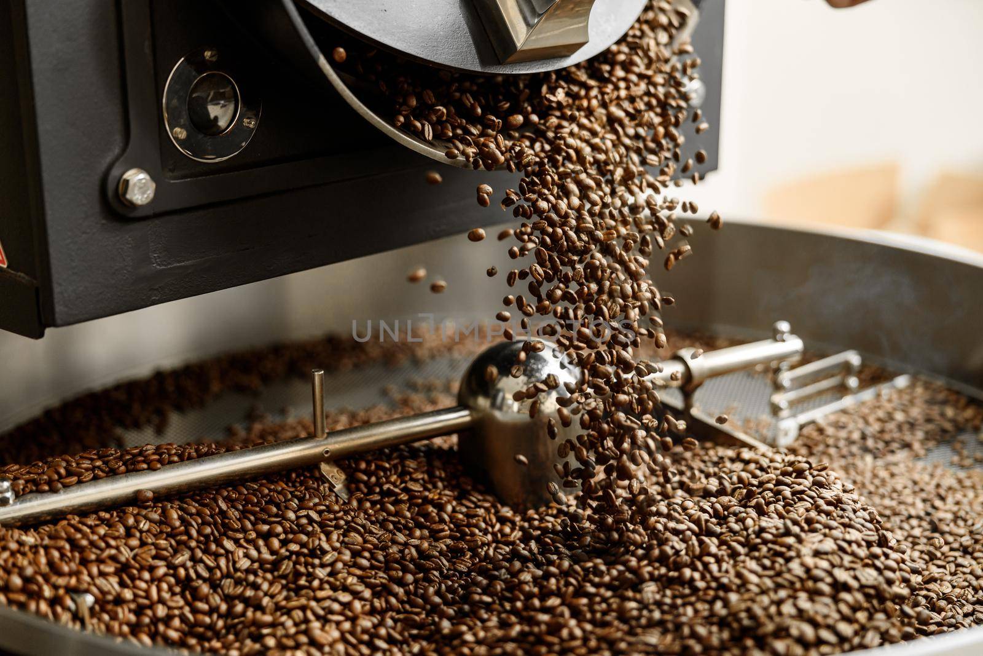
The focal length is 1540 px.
* **the metal pin on arm at x=322, y=433 measured width:** 7 millimetres
* **camera depth of the metal pin on arm at x=322, y=433:** 902 millimetres
